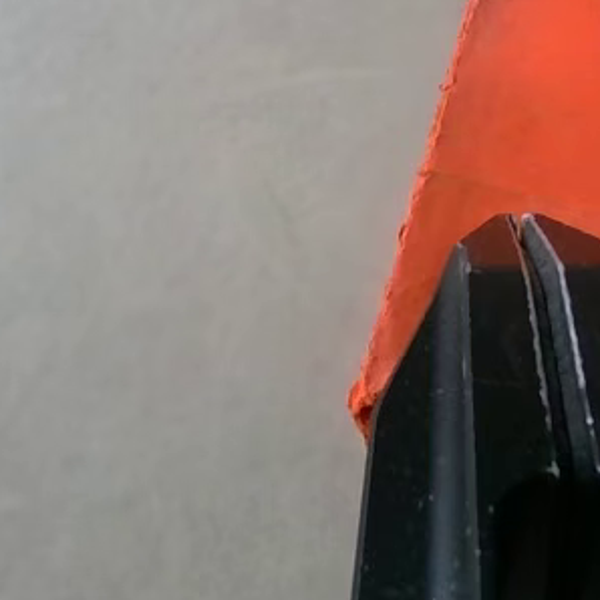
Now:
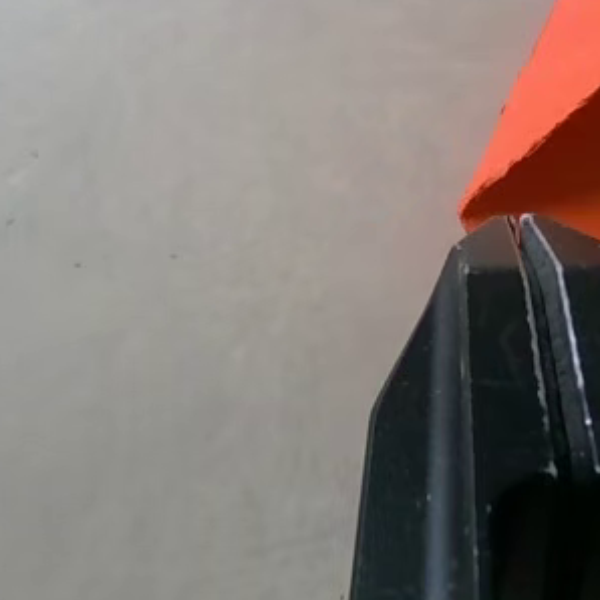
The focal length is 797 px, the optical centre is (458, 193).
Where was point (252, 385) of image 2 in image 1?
[10, 579]
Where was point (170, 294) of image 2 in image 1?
out of view
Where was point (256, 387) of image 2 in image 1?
[16, 582]
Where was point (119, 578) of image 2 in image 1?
out of view
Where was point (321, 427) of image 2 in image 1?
out of view
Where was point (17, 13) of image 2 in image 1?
out of view
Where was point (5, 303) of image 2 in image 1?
out of view
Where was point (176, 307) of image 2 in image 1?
out of view
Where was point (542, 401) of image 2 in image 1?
on the gripper
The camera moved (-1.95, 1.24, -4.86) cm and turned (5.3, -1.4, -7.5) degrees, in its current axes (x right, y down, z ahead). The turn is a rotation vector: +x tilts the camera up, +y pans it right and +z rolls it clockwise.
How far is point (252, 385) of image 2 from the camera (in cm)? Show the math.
Same point in image 1: (10, 579)
Lens distortion: too large to triangulate
Depth ~ 13.5 cm
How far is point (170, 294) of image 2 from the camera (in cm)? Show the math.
Same point in image 1: out of view, so can't triangulate
Depth ~ 14.3 cm
